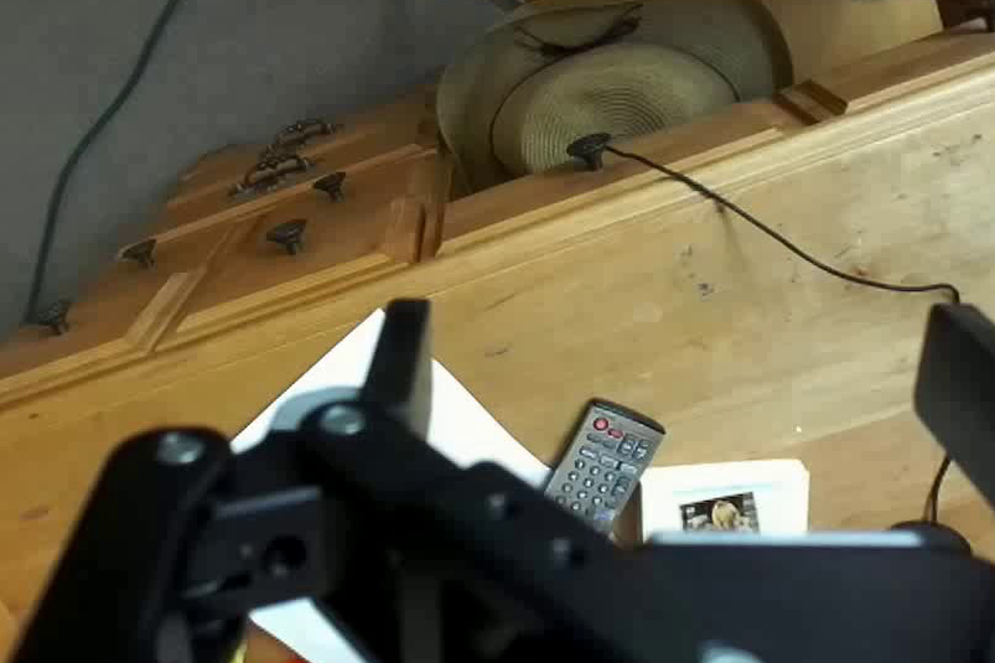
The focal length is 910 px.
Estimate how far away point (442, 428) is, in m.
0.557
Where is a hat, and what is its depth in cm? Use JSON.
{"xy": [618, 57], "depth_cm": 74.6}
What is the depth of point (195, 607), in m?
0.090
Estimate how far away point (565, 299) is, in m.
0.540
